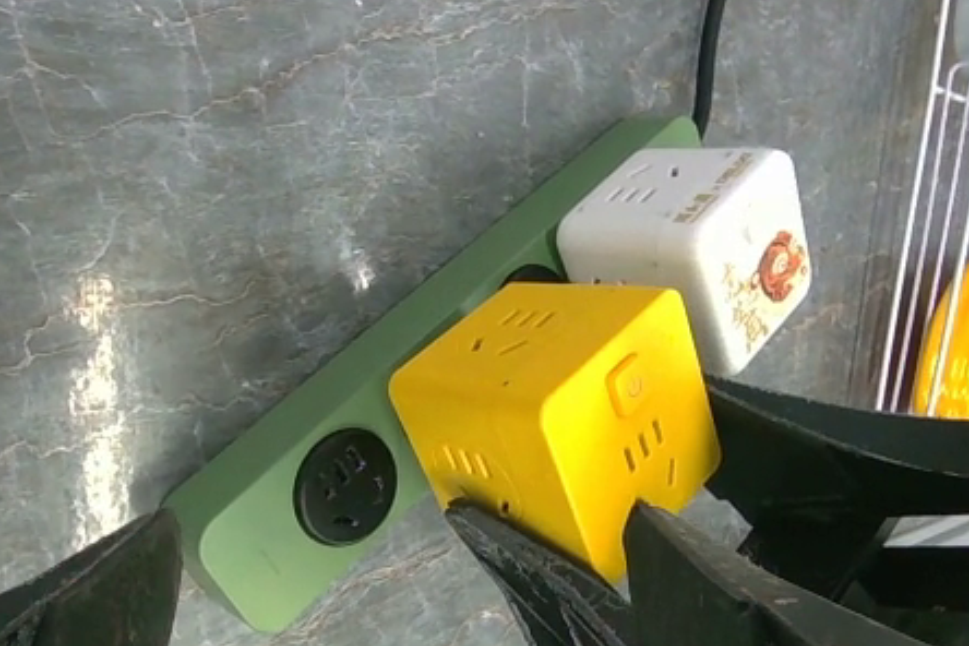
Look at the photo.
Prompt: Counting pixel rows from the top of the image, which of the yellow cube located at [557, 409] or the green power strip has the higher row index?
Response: the green power strip

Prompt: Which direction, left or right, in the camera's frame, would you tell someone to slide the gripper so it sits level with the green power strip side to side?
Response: left

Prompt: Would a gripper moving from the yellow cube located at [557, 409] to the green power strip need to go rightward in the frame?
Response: no

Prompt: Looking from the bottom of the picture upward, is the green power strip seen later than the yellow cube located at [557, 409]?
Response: no

